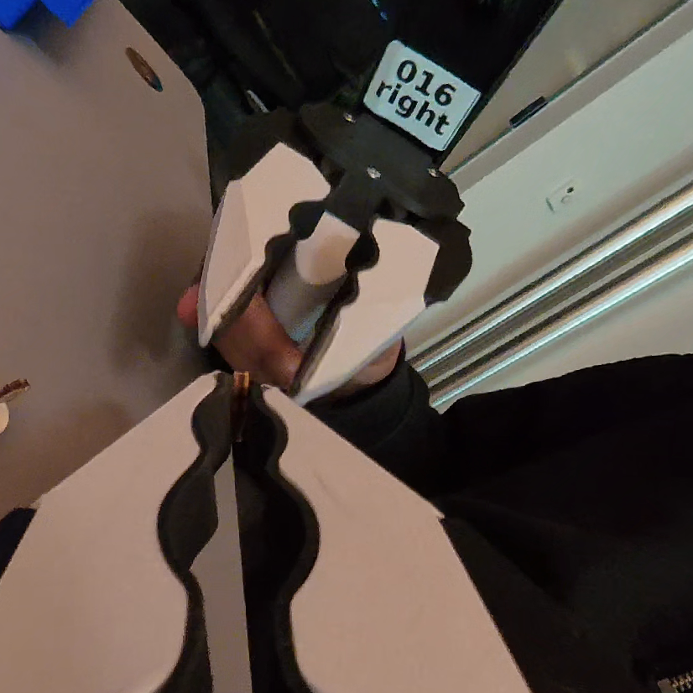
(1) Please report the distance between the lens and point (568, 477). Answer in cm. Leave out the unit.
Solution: 35.9
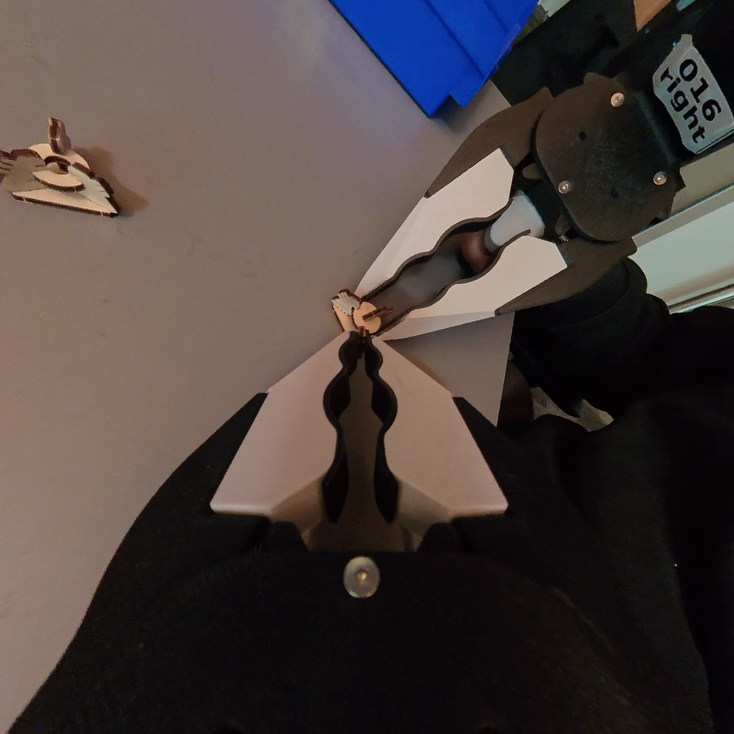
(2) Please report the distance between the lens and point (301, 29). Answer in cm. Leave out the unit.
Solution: 22.5
